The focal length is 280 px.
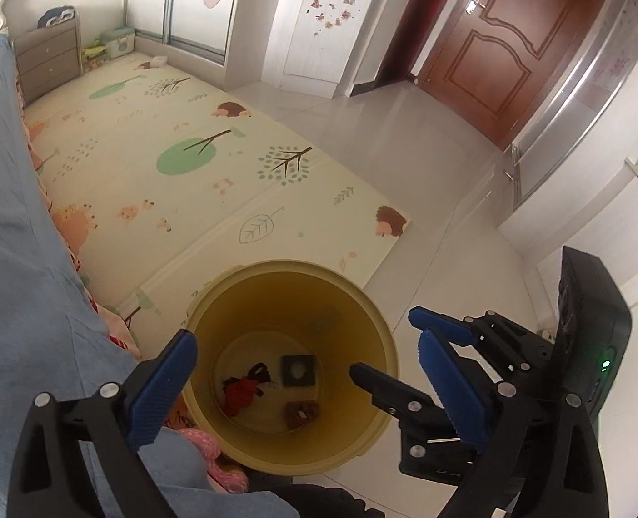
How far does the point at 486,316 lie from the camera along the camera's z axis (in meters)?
0.190

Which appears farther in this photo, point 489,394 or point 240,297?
point 240,297

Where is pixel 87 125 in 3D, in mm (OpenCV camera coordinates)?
(-904, -527, 719)

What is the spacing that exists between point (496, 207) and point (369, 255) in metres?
0.931

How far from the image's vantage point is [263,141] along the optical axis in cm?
90.7

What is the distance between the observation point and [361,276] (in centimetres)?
73.8

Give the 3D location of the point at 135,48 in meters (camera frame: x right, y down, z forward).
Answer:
(-1.161, -1.347, 1.103)

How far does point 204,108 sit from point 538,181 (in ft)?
4.765

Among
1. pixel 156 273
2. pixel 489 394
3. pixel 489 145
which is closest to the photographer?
pixel 489 394

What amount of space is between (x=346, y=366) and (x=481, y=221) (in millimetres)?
991

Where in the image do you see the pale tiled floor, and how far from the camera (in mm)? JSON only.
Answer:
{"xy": [421, 141], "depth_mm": 1288}

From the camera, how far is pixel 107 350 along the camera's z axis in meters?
0.199

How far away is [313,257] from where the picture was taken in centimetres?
72.0

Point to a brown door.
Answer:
(510,37)

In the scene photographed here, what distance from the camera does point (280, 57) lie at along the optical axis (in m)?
1.036

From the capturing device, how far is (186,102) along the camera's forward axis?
3.021ft

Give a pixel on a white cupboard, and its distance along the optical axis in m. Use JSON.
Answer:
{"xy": [325, 23], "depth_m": 0.880}

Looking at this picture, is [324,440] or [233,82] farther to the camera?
[233,82]

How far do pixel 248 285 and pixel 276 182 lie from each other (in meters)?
0.517

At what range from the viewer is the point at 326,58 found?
1.036 metres
